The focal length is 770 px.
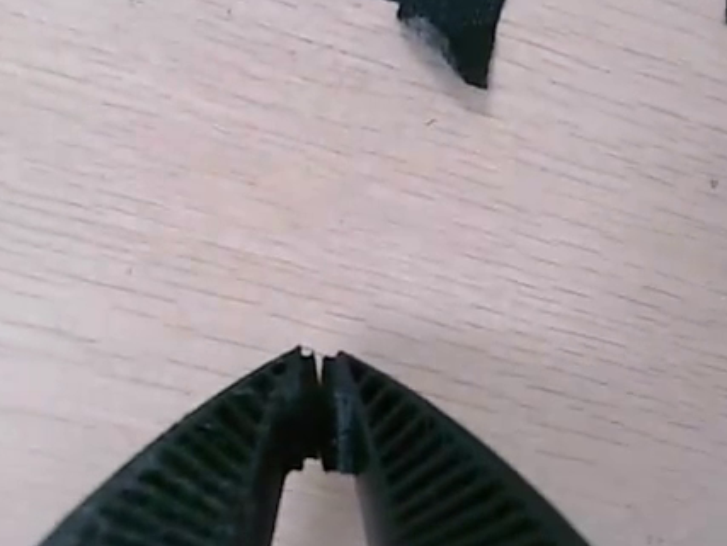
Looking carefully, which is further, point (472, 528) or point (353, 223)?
point (353, 223)

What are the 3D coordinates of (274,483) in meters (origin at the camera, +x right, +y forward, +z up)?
(-0.013, 0.110, -0.030)

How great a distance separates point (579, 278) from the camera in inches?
5.74

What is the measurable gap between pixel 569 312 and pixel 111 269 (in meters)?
0.084

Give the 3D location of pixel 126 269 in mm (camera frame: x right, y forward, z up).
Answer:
(-41, 136, 1)

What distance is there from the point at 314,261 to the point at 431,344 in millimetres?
26

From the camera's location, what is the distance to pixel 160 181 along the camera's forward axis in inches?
5.39

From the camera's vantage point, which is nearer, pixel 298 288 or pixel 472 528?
pixel 472 528

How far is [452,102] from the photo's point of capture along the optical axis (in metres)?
0.144

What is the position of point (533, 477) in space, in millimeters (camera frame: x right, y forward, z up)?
(32, 144, -38)

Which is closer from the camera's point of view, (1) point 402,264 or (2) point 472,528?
(2) point 472,528

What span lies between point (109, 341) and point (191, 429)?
3.6 centimetres

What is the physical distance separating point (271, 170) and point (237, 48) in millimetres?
23

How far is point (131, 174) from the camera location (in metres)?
0.136

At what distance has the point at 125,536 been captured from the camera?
0.089m

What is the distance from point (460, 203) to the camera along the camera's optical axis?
0.143m

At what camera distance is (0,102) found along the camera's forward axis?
5.27 inches

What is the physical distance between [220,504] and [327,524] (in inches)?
1.92

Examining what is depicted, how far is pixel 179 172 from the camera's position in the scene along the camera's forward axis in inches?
5.40

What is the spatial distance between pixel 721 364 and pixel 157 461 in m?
0.107

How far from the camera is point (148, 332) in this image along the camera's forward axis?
13.6 cm
